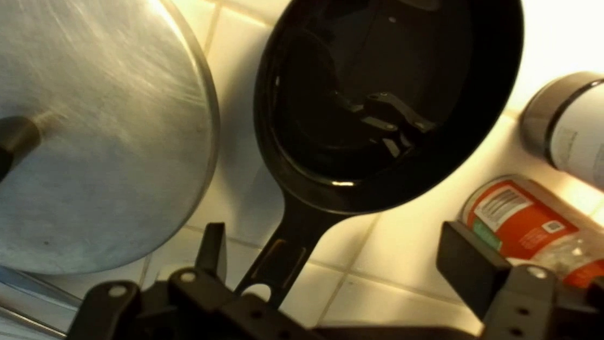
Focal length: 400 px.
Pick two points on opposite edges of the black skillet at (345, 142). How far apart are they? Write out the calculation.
Real size ≈ 8.0 cm
Edge pixels: (256, 134), (469, 155)
Apparent size = √((469 − 256)² + (155 − 134)²) = 214 px
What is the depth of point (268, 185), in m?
0.205
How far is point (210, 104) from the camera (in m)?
0.164
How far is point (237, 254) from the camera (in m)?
0.224
